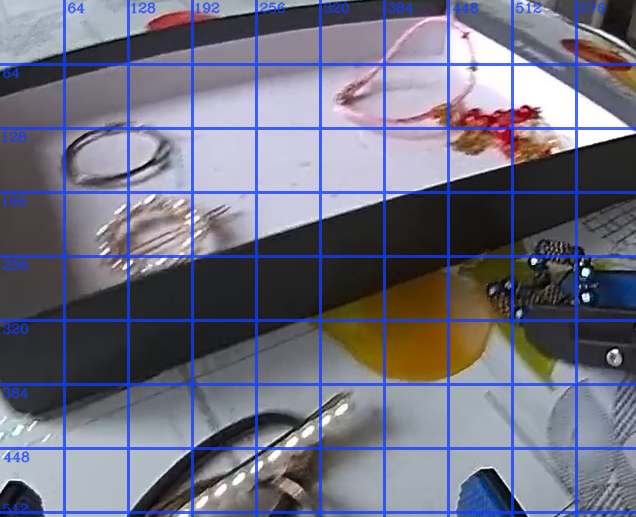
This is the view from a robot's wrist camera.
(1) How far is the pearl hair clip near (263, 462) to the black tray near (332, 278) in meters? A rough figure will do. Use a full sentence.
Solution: Taking depth into account, the pearl hair clip near (263, 462) and the black tray near (332, 278) are 0.06 metres apart.
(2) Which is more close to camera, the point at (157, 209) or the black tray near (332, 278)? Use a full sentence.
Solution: Looking at the point at (157, 209) and the black tray near (332, 278), what sits nearer the lens is the black tray near (332, 278).
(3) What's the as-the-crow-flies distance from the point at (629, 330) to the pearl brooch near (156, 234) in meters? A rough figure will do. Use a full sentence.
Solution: The actual distance between the point at (629, 330) and the pearl brooch near (156, 234) is close to 0.17 metres.
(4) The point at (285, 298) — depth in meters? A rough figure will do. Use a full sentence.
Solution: The camera is separated from the point at (285, 298) by 0.18 metres.
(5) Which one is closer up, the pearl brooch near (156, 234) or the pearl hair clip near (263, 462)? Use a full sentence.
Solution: Of the pearl brooch near (156, 234) and the pearl hair clip near (263, 462), the camera is closer to the pearl hair clip.
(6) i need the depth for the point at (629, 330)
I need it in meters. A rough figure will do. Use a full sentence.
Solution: Seen from the camera, the point at (629, 330) lies at a depth of 0.16 metres.
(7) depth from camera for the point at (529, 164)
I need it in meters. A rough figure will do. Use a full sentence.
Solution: The image puts the point at (529, 164) at a depth of 0.20 metres.
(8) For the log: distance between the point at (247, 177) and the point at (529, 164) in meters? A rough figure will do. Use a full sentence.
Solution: In the real scene, the point at (247, 177) and the point at (529, 164) are separated by 0.11 metres, point to point.
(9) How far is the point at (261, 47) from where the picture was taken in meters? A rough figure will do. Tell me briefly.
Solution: The scene depth at the point at (261, 47) is 0.31 metres.
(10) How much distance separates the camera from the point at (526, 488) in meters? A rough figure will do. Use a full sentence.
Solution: The point at (526, 488) lies at roughly 0.15 metres from the camera.
